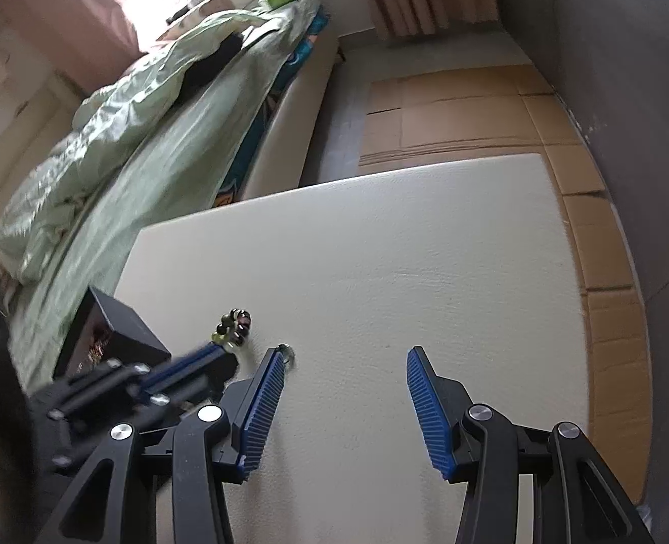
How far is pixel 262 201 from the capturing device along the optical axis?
0.27 m

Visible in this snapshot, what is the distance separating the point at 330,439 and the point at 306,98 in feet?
3.19

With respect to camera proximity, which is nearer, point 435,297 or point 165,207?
point 435,297

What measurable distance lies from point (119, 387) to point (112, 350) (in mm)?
77

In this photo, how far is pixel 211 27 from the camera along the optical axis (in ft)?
1.77

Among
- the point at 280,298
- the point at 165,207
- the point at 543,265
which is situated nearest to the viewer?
the point at 543,265

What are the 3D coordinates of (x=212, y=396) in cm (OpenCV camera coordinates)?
(-6.1, 6.1, 13.7)

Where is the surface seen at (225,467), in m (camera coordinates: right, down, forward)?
(-0.027, 0.048, 0.062)

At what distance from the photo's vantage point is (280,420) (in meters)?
0.17

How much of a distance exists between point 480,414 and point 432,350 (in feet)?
0.25

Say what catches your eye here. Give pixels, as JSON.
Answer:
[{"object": "black box", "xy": [109, 326]}, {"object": "bracelet", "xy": [234, 324]}, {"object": "small silver ring", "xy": [287, 352]}]

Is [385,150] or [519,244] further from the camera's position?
[385,150]

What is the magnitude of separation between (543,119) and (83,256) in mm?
1203

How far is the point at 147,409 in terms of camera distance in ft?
0.37

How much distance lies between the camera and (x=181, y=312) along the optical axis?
24.5 cm

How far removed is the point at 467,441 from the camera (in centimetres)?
6.8

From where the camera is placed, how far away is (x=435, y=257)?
17.3cm

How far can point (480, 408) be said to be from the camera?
7.5 cm
